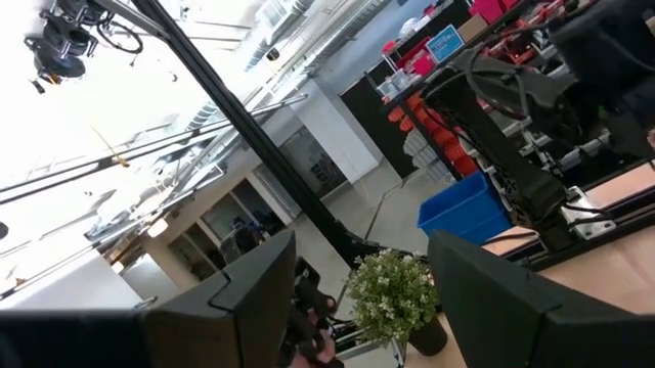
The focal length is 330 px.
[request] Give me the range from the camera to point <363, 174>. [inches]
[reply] I'd say 218.7 inches.
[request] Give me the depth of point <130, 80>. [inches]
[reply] Somewhere near 133.0 inches.
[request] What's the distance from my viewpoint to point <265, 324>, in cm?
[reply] It's roughly 7.5 centimetres from the lens.
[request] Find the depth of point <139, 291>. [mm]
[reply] It's about 5135 millimetres away.
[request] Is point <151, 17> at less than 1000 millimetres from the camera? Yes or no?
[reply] Yes.
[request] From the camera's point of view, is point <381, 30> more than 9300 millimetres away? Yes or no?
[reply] No.
